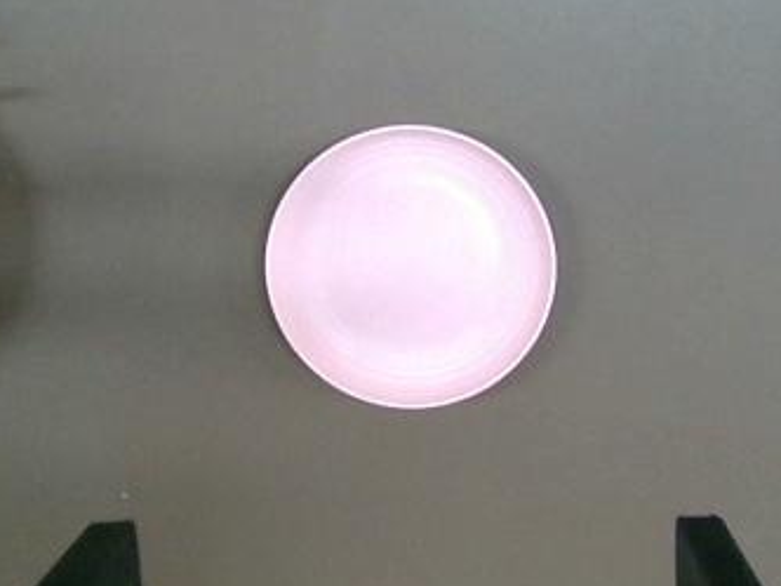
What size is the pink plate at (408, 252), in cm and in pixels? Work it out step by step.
Physical size ≈ 19.6 cm
Edges: (266, 267), (553, 267)
Size in the image = 553 - 266 = 287 px
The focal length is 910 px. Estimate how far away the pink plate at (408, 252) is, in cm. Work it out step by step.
Distance = focal length · physical size / size in the image = 910 · 19.6 / 287 = 62.1 cm
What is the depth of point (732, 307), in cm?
64.7
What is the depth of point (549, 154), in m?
0.630
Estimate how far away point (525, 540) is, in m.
0.677
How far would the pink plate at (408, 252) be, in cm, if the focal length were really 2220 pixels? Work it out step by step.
Distance = focal length · physical size / size in the image = 2220 · 19.6 / 287 = 151.6 cm
